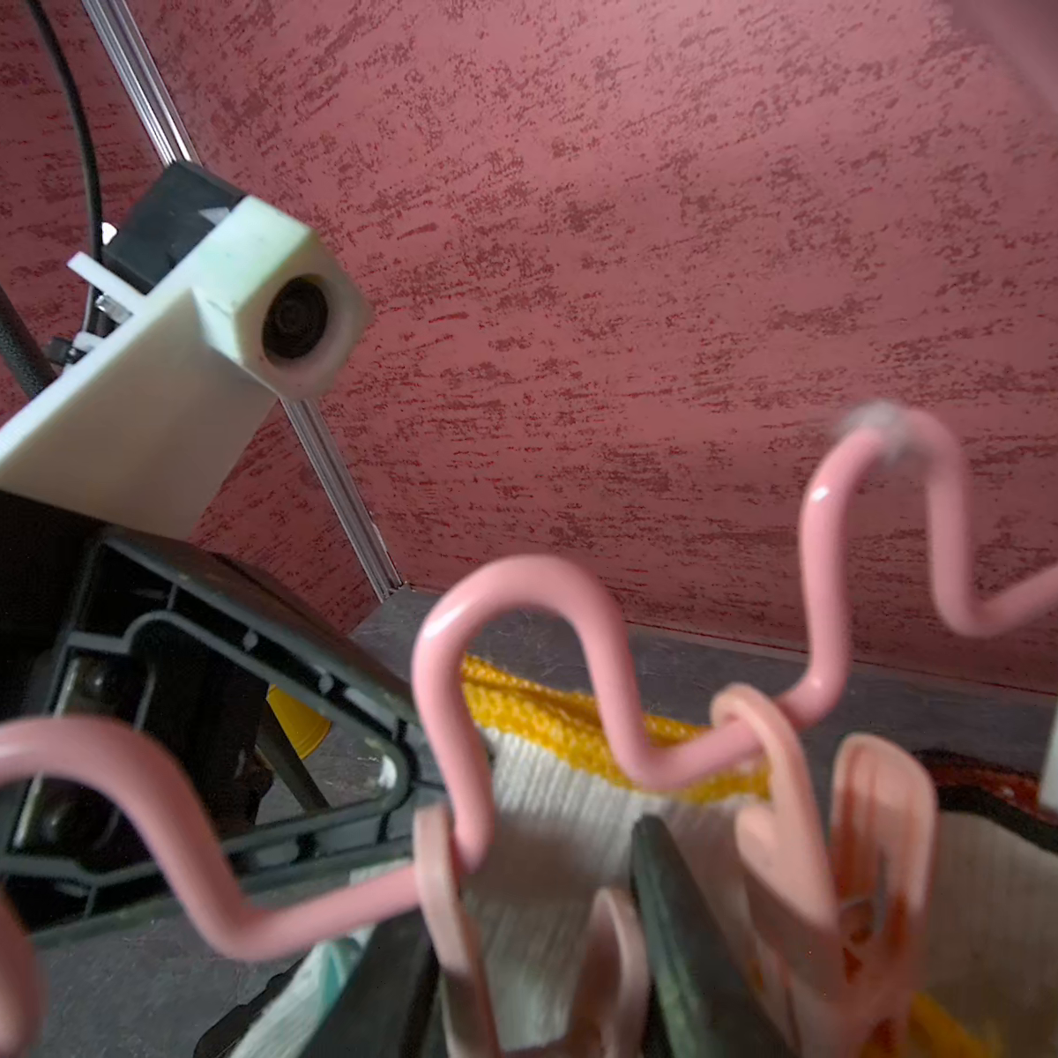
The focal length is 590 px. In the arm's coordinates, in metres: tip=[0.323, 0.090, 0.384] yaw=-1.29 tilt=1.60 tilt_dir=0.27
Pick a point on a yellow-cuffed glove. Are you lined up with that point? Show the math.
Yellow-cuffed glove: pixel (563, 787)
Where the gripper would land if lowered vertically: (551, 856)
Gap right in the picture ≈ 0.004 m
Gap up in the picture ≈ 0.007 m
Picture right, in the arm's axes = (cos(yaw), sin(yaw)) = (cos(-1.29), sin(-1.29)) = (0.277, -0.961)
Picture up, in the arm's axes = (-sin(yaw), cos(yaw)) = (0.961, 0.277)
Move = gap right × picture right + gap up × picture up = 0.004 × (0.277, -0.961) + 0.007 × (0.961, 0.277) = (0.008, -0.002) m
Target = tip + move = (0.323, 0.090) + (0.008, -0.002) = (0.331, 0.088) m
Length of the move = √(0.008² + (-0.002)²) = 0.008 m
Lined up (within 0.02 m)? 0.008 < 0.02, so yes
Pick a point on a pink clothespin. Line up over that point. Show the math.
Pink clothespin: pixel (444, 897)
Where the gripper would land if lowered vertically: (551, 856)
Gap right in the picture ≈ -0.009 m
Gap up in the picture ≈ -0.015 m
Picture right, in the arm's axes = (cos(yaw), sin(yaw)) = (cos(-1.29), sin(-1.29)) = (0.277, -0.961)
Picture up, in the arm's axes = (-sin(yaw), cos(yaw)) = (0.961, 0.277)
Move = gap right × picture right + gap up × picture up = -0.009 × (0.277, -0.961) + (-0.015) × (0.961, 0.277) = (-0.017, 0.004) m
Target = tip + move = (0.323, 0.090) + (-0.017, 0.004) = (0.306, 0.094) m
Length of the move = √((-0.017)² + 0.004²) = 0.017 m
Lined up to begin with (within 0.02 m)? 0.017 < 0.02, so yes
